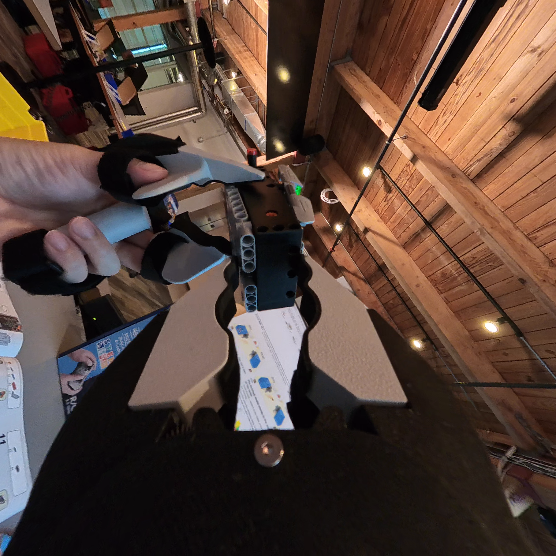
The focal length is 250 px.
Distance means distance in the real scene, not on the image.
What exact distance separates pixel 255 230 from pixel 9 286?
497 mm

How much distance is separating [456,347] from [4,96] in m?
3.79

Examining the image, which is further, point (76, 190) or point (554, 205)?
point (554, 205)

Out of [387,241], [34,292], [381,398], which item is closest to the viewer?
[381,398]

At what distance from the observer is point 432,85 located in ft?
6.18

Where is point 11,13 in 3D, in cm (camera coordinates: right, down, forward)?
(-119.3, -118.2, 106.7)

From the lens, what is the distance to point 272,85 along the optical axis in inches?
109.79

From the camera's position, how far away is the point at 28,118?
1.622 ft

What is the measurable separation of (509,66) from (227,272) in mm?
2795

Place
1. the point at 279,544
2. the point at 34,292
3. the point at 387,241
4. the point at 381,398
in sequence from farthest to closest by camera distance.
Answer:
the point at 387,241 > the point at 34,292 > the point at 381,398 > the point at 279,544

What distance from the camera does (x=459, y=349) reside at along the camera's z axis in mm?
2950

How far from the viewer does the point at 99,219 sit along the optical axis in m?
0.17

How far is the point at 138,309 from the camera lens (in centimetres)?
297.5

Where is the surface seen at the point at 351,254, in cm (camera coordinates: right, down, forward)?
(138.3, -46.6, 472.6)

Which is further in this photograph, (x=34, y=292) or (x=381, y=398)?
(x=34, y=292)

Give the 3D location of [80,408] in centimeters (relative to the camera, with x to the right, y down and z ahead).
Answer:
(-4.9, 3.2, 6.0)

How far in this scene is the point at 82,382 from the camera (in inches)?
15.86

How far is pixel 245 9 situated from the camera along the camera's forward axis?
4.53 m

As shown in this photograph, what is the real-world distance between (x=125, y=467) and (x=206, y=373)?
0.03 meters

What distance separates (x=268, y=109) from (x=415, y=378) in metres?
3.64

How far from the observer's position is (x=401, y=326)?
13.742 ft

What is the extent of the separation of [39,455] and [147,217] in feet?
1.24

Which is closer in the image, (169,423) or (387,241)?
(169,423)
